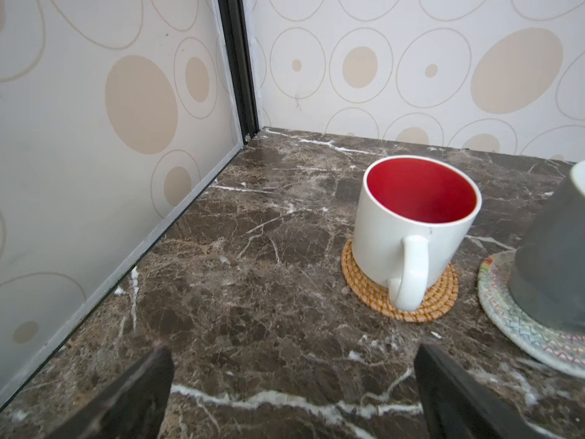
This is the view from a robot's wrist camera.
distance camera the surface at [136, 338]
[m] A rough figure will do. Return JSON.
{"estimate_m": 0.20}
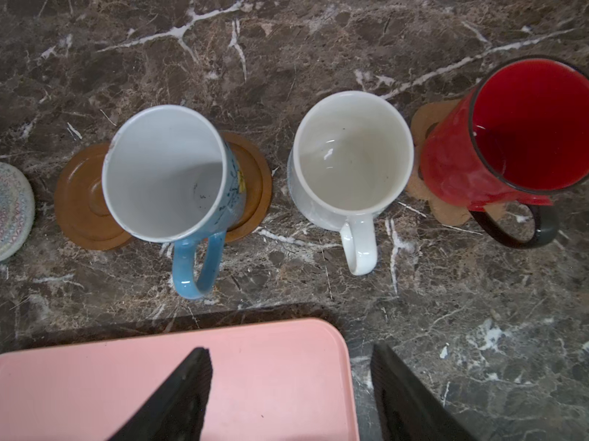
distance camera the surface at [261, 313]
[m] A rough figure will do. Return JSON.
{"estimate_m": 0.26}
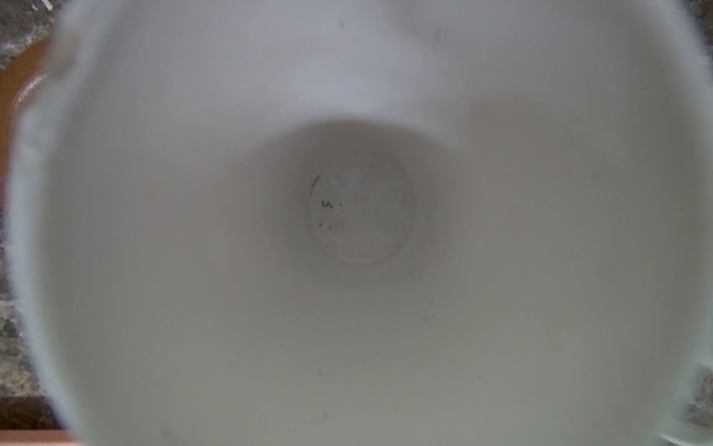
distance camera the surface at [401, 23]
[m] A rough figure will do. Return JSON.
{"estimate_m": 0.05}
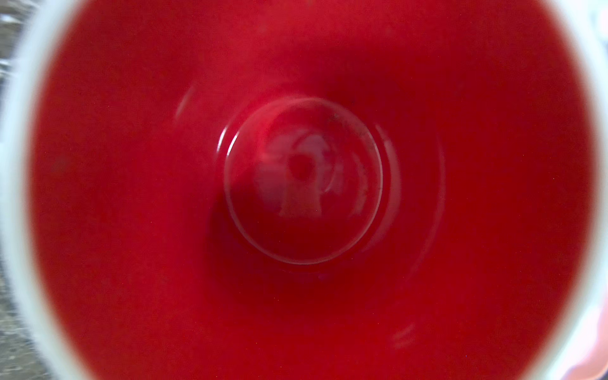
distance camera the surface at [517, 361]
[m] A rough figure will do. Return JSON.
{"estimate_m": 0.05}
